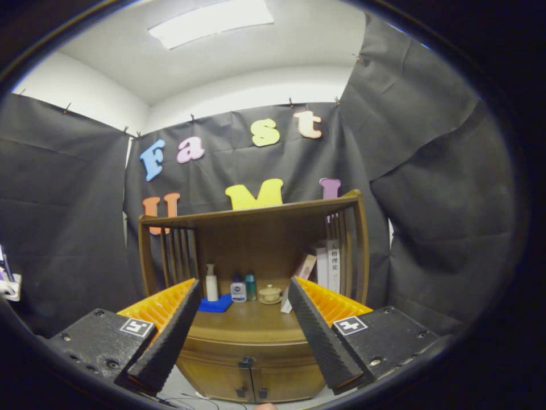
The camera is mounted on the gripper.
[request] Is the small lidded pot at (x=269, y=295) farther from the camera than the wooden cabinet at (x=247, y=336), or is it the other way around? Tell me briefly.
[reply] Looks like the small lidded pot.
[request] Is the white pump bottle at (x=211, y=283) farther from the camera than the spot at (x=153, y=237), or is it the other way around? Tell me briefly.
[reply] Looks like the spot at (x=153, y=237).
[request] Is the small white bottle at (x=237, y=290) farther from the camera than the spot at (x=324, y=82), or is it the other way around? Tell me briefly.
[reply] Looks like the spot at (x=324, y=82).
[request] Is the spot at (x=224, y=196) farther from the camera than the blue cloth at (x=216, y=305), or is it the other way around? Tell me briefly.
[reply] Looks like the spot at (x=224, y=196).
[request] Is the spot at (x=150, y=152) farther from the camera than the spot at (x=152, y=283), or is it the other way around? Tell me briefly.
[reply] Looks like the spot at (x=150, y=152).
